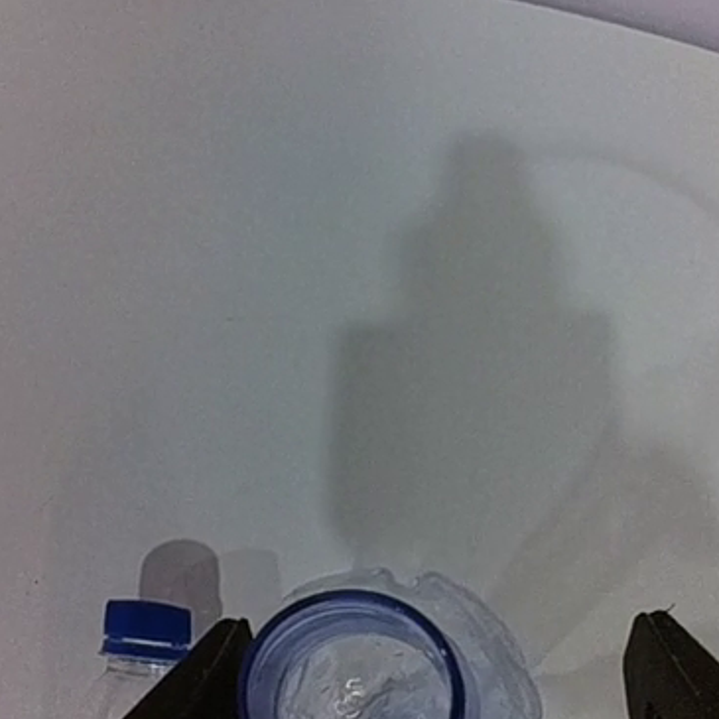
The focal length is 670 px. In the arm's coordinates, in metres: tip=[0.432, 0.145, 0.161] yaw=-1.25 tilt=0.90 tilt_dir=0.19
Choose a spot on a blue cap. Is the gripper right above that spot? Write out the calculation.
Blue cap: pixel (140, 627)
Where the gripper would land: (375, 631)
Gap right in the image ≈ -0.078 m
Gap up in the image ≈ -0.003 m
Image right, in the arm's axes = (cos(yaw), sin(yaw)) = (cos(-1.25), sin(-1.25)) = (0.315, -0.949)
Image up, in the arm's axes = (-sin(yaw), cos(yaw)) = (0.949, 0.315)
Move = gap right × image right + gap up × image up = -0.078 × (0.315, -0.949) + (-0.003) × (0.949, 0.315) = (-0.027, 0.073) m
New position = tip + move = (0.432, 0.145) + (-0.027, 0.073) = (0.405, 0.218) m
Distance to move = √((-0.027)² + 0.073²) = 0.078 m
Lined up (within 0.02 m)? 0.078 ≥ 0.02, so no
